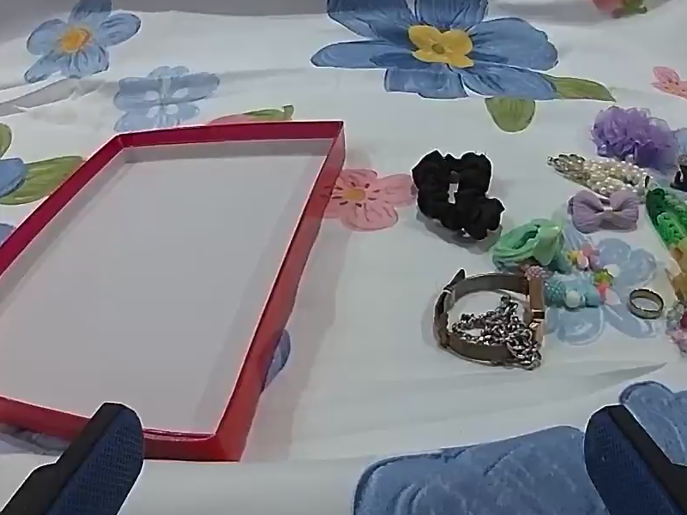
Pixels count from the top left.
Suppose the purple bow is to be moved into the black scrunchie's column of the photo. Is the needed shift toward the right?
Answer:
no
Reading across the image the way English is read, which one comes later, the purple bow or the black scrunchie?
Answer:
the purple bow
